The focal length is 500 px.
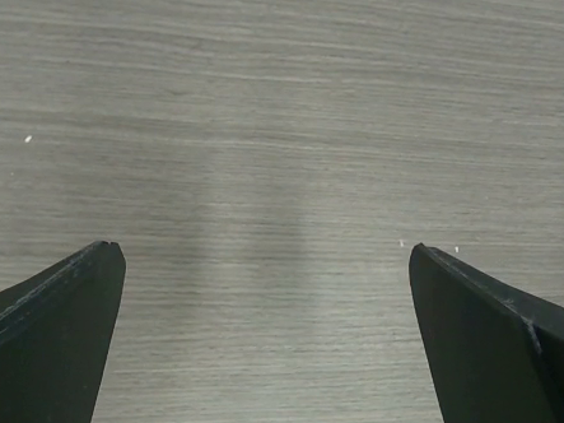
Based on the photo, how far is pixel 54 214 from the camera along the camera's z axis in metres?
0.24

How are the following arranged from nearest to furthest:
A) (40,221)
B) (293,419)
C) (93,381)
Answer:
(93,381), (40,221), (293,419)

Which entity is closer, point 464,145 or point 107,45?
point 107,45

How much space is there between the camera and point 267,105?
10.52 inches

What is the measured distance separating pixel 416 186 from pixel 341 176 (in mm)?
45

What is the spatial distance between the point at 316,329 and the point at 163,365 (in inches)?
3.17

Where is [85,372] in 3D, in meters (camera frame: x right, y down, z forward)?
(-0.048, 0.039, 0.122)

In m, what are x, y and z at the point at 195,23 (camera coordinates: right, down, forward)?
(-0.046, -0.099, 0.261)

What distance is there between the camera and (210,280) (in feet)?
0.84

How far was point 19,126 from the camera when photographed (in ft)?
0.79

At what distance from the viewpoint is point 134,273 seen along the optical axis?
24.9 centimetres

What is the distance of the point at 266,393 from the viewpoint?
261 millimetres

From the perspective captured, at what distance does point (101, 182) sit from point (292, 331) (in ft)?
0.41

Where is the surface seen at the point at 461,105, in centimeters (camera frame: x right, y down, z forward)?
(10.5, -6.2, 29.2)

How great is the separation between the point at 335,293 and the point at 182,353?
0.280 feet

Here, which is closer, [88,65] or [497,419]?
[497,419]

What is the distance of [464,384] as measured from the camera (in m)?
0.11

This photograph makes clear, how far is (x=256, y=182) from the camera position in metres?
0.26

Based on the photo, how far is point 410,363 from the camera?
279 mm

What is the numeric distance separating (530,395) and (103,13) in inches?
9.87

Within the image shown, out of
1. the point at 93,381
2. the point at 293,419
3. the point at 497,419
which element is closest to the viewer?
the point at 497,419

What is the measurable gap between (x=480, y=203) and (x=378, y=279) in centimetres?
7.7
